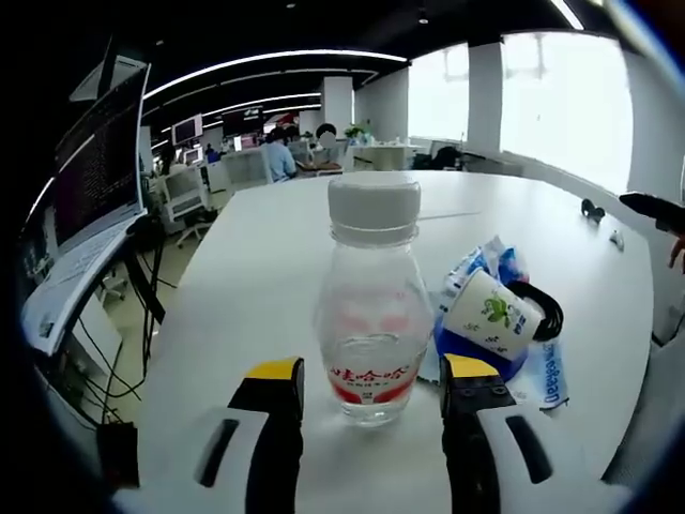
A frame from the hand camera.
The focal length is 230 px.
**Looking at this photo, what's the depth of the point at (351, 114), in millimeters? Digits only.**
4643

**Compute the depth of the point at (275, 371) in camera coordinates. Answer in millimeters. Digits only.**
89

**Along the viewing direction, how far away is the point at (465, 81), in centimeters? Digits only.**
227

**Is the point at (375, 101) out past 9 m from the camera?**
No.

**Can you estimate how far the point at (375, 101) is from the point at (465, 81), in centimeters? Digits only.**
296

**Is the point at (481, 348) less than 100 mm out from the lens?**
No.

